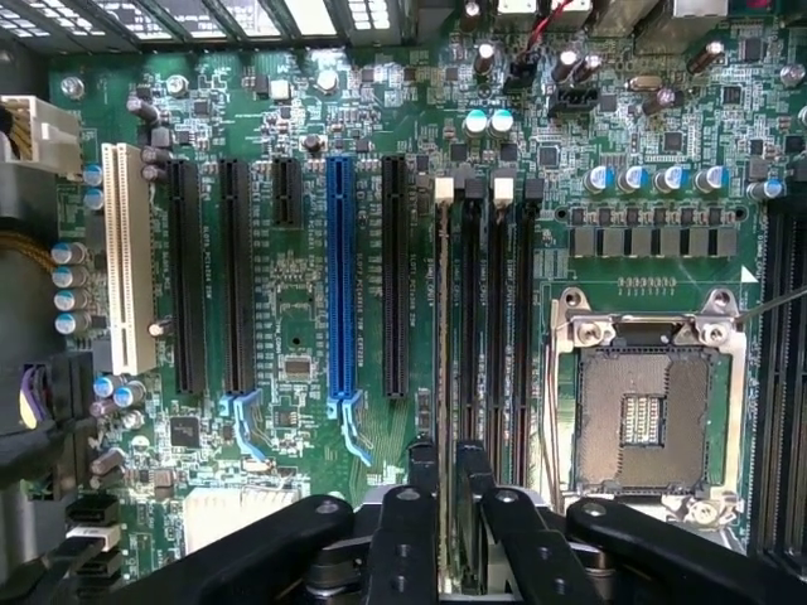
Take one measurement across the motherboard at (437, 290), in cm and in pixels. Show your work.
Physical size ≈ 27.0 cm
Opposite edges: (59, 308), (765, 276)
Size in the image = √((765 − 59)² + (308 − 276)²) = 707 px
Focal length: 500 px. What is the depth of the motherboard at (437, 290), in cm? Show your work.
Distance = focal length × physical size / size in the image = 500 × 27.0 / 707 = 19.1 cm
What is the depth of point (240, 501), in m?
0.195
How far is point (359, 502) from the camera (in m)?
0.201
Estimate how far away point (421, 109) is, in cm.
18.6
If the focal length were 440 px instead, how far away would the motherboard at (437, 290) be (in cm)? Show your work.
Distance = focal length × physical size / size in the image = 440 × 27.0 / 707 = 16.8 cm
